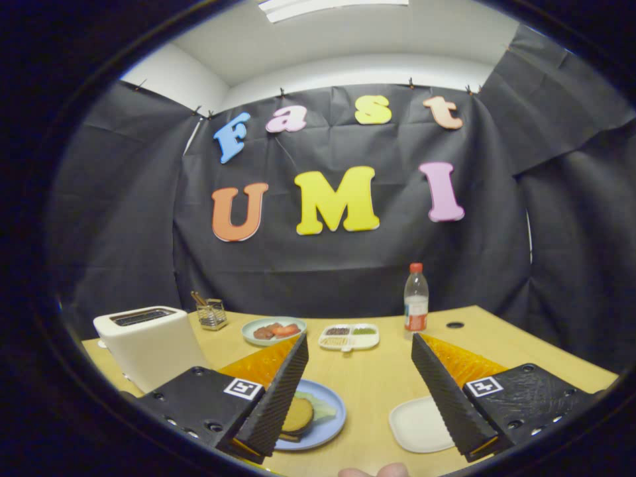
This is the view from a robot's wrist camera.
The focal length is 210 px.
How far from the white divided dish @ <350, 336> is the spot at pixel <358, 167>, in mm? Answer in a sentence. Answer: It's about 772 millimetres.
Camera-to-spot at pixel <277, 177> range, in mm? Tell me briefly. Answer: Around 976 millimetres.
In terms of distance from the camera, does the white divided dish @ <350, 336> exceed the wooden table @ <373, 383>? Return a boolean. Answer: True
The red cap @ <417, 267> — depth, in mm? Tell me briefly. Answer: About 473 millimetres.
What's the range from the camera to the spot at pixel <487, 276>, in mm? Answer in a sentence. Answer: It's about 696 millimetres away.
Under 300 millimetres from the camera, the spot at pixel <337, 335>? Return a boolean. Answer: False
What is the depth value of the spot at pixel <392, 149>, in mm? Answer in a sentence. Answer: That's 872 millimetres.
